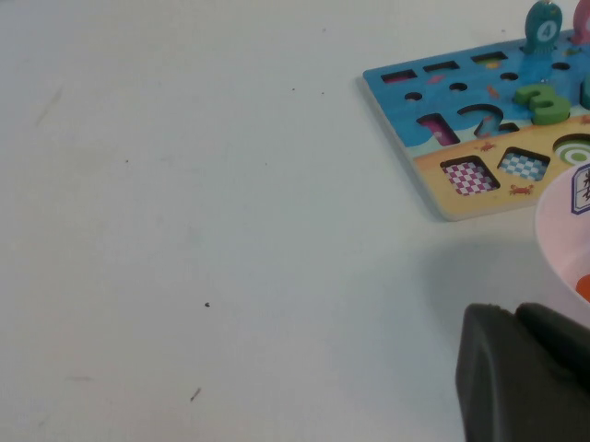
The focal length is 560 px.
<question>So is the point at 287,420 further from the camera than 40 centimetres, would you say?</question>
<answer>no</answer>
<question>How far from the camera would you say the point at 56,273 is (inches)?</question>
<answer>13.0 inches</answer>
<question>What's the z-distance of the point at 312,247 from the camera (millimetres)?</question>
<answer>317 millimetres</answer>
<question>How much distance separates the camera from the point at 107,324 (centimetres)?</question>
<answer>29.6 centimetres</answer>
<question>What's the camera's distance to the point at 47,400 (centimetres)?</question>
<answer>26.7 centimetres</answer>
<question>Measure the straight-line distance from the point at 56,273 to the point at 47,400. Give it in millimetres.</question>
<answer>87 millimetres</answer>
